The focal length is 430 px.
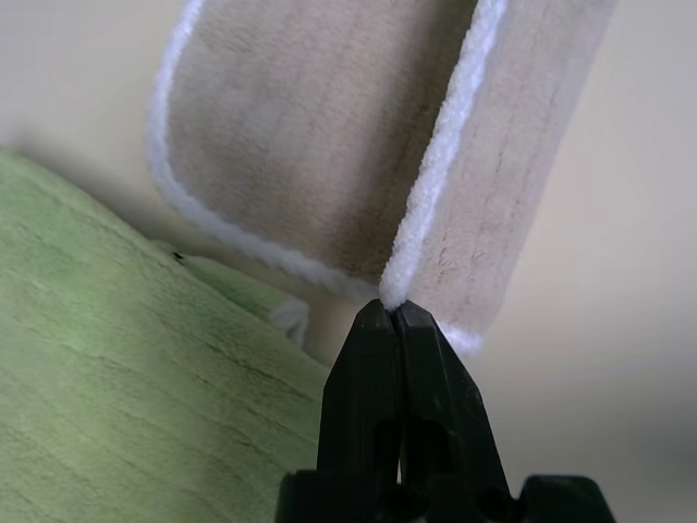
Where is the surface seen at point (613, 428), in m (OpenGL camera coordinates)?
(0.115, -0.071, -0.185)

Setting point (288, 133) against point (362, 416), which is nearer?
point (362, 416)

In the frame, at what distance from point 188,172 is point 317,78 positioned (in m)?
0.065

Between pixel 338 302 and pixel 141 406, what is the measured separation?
0.265 ft

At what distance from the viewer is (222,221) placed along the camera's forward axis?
176 millimetres

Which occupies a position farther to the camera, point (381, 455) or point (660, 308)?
point (660, 308)

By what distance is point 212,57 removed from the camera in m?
0.173

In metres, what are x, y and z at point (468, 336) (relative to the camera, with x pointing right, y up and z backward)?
(0.050, -0.029, -0.177)

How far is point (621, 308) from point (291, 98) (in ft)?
0.538

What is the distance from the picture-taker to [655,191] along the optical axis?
0.178m

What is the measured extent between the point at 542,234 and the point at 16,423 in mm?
210

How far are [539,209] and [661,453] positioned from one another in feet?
0.392

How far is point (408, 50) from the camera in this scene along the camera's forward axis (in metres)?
0.171

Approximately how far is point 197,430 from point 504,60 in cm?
18.0

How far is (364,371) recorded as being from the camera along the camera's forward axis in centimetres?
8.3

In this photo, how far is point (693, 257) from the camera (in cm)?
18.0

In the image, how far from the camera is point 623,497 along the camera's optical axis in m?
0.186

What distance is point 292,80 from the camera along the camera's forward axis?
0.172m

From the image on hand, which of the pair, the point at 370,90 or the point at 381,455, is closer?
the point at 381,455

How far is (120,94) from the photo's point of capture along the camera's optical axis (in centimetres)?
17.7

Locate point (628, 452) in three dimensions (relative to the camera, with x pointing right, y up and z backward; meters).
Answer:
(0.122, -0.082, -0.186)
